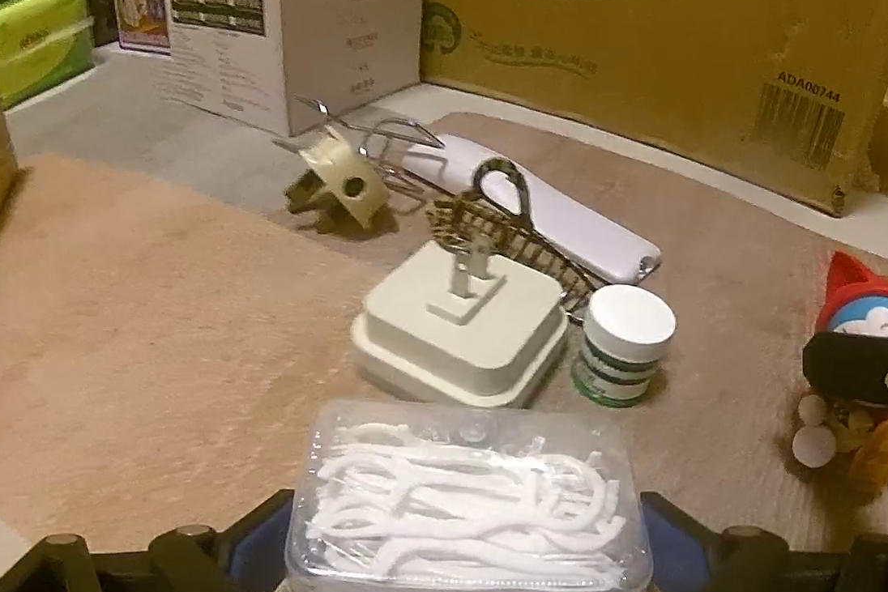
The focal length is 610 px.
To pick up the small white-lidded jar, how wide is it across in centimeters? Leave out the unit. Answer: 2.8
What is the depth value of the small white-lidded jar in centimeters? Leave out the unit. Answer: 19.7
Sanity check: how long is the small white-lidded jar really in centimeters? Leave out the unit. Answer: 4.3
